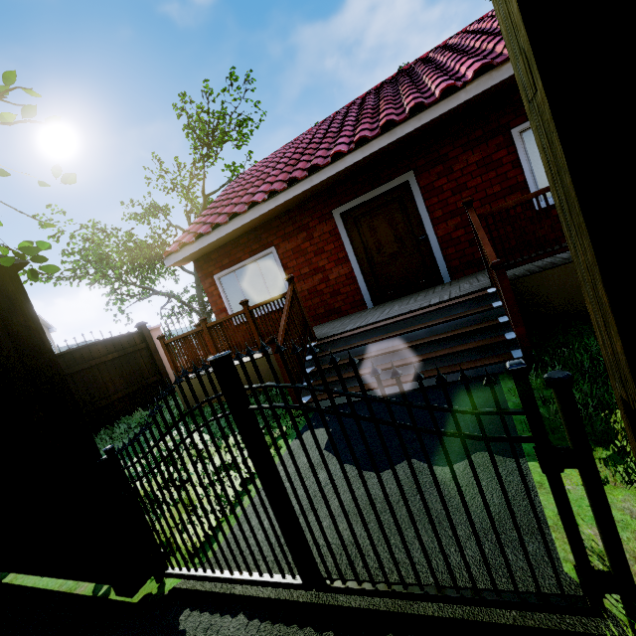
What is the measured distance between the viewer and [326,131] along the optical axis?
27.2ft

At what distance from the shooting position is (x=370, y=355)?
14.6 feet

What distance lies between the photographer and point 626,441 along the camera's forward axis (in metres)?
2.01

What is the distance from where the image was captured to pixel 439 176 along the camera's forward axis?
590 cm

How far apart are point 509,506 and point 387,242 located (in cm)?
582

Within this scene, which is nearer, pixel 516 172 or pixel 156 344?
pixel 516 172

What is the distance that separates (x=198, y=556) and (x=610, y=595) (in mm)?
2258

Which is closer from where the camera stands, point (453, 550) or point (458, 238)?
point (453, 550)

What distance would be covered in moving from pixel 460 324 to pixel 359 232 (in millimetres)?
3412

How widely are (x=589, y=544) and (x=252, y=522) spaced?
89.1 inches

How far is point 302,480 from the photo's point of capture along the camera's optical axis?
1.67m

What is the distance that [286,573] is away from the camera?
206 cm

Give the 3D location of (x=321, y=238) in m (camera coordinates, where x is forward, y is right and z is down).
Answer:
(7.03, 0.08, -1.75)

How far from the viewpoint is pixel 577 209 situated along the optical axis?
0.86 meters

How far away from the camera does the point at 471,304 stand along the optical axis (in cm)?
416

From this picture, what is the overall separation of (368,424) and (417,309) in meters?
1.97

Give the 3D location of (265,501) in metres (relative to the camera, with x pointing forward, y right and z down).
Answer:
(2.87, -0.47, 1.65)

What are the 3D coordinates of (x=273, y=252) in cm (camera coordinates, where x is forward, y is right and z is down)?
(753, -105, -154)

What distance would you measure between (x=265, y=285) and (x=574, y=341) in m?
6.11

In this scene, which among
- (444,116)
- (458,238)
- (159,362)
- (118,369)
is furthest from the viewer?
(159,362)

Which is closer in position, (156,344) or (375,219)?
(375,219)

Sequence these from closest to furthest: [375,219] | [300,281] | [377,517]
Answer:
[377,517] < [375,219] < [300,281]

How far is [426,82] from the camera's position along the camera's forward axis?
620 cm
